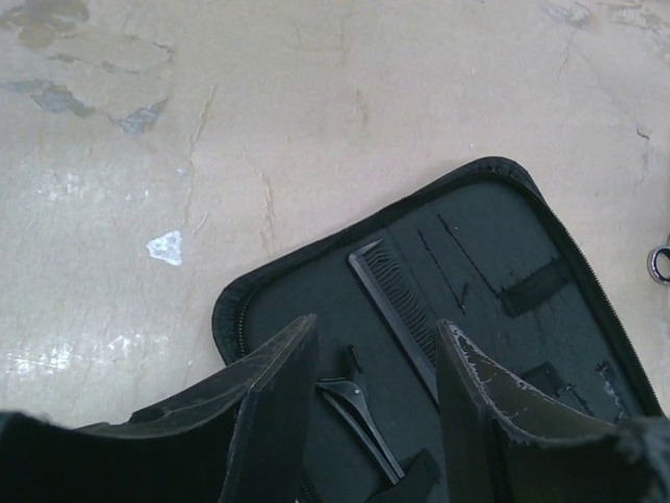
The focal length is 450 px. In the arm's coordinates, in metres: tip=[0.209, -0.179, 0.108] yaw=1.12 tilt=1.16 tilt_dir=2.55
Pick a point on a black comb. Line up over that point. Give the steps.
Black comb: at (375, 261)
Spot straight below the gripper: (326, 353)
Offset right in the image ≈ 0.023 m
Offset up in the image ≈ 0.049 m
Image right, in the arm's axes = (cos(yaw), sin(yaw)) = (cos(1.12), sin(1.12)) = (0.436, 0.900)
Image up, in the arm's axes = (-sin(yaw), cos(yaw)) = (-0.900, 0.436)
Move = offset right × image right + offset up × image up = 0.023 × (0.436, 0.900) + 0.049 × (-0.900, 0.436) = (-0.034, 0.042) m
New position = tip + move = (0.209, -0.179) + (-0.034, 0.042) = (0.175, -0.137) m
Length of the move = √((-0.034)² + 0.042²) = 0.054 m
Already lined up (within 0.02 m)? 0.054 ≥ 0.02, so no
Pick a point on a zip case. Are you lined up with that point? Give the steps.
Zip case: at (465, 256)
Spot straight below the gripper: (326, 353)
Offset right in the image ≈ 0.077 m
Offset up in the image ≈ 0.057 m
Image right, in the arm's axes = (cos(yaw), sin(yaw)) = (cos(1.12), sin(1.12)) = (0.436, 0.900)
Image up, in the arm's axes = (-sin(yaw), cos(yaw)) = (-0.900, 0.436)
Move = offset right × image right + offset up × image up = 0.077 × (0.436, 0.900) + 0.057 × (-0.900, 0.436) = (-0.018, 0.094) m
New position = tip + move = (0.209, -0.179) + (-0.018, 0.094) = (0.191, -0.085) m
Length of the move = √((-0.018)² + 0.094²) = 0.096 m
Lined up (within 0.02 m)? 0.096 ≥ 0.02, so no
